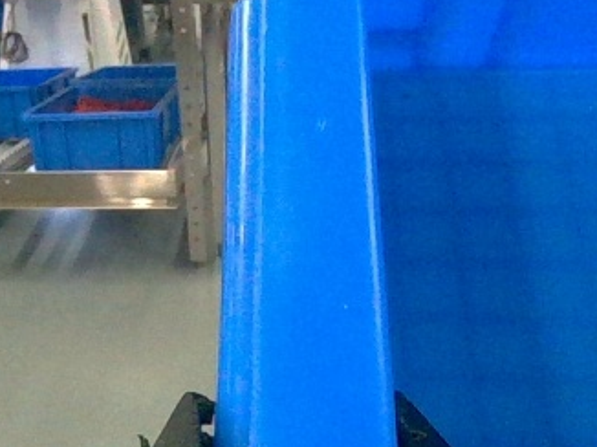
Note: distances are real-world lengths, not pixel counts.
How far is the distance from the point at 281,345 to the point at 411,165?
210 mm

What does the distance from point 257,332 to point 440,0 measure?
0.721ft

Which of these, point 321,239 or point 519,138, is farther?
point 519,138

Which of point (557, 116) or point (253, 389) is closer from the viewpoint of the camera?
point (253, 389)

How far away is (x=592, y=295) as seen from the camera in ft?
0.846

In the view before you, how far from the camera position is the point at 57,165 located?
1.919 m

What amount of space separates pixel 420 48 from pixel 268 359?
0.237 meters

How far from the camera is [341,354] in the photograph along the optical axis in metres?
0.080

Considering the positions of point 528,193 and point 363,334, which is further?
point 528,193

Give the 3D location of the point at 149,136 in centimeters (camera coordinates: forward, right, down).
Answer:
(189.7, -38.7, -22.5)

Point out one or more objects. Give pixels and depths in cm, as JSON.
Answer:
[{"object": "box", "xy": [315, 257], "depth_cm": 8.5}]

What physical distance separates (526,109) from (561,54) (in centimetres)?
2.6

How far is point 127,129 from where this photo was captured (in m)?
1.889

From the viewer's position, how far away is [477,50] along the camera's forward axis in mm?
294

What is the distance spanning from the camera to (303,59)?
99 millimetres

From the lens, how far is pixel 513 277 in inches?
10.23

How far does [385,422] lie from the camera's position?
7.7 cm

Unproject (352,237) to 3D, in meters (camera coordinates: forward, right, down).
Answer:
(0.087, 0.006, 0.002)
